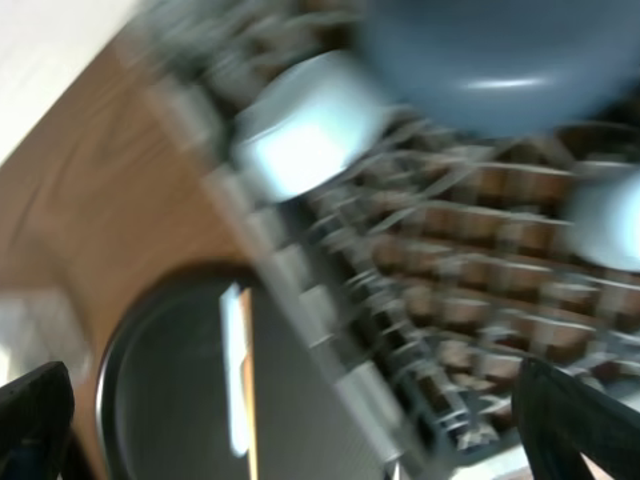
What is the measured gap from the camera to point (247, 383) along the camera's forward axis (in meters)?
0.453

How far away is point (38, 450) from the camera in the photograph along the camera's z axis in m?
0.079

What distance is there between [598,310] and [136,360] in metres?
0.471

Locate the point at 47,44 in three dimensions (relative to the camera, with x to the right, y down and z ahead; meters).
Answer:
(-0.299, -0.214, 0.451)

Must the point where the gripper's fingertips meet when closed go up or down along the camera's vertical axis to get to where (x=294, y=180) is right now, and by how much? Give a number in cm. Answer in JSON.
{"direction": "up", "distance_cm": 7.7}

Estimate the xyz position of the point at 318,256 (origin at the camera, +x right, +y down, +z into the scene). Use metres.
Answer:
(-0.002, 0.015, 0.387)

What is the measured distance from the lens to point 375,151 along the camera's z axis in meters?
0.384

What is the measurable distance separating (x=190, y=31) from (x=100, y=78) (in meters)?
0.194

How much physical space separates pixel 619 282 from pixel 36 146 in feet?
2.143

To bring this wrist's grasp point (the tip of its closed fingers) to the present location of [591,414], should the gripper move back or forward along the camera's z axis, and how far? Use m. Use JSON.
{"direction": "back", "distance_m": 0.019}

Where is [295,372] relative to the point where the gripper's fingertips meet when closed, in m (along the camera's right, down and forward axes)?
(-0.019, 0.100, 0.342)

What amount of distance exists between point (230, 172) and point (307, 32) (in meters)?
0.143

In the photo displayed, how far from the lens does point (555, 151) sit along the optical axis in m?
0.338

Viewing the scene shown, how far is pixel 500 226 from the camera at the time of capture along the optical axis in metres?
0.364

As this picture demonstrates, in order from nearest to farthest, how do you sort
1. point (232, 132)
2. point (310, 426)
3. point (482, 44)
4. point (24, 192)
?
point (482, 44) < point (232, 132) < point (310, 426) < point (24, 192)

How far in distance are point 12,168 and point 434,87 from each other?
1.872 ft

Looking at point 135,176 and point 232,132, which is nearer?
point 232,132

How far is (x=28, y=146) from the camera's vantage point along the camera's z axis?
552mm

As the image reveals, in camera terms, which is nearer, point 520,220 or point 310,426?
point 520,220

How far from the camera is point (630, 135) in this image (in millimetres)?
320

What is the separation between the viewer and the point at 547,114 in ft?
0.903

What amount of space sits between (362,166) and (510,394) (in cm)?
23.0

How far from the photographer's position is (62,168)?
534mm

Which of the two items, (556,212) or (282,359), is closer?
(556,212)

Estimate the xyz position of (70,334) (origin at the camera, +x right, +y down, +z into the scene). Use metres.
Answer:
(-0.320, 0.120, 0.533)

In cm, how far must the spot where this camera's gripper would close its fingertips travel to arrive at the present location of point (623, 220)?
23.8

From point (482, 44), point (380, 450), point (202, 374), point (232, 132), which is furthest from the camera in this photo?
point (202, 374)
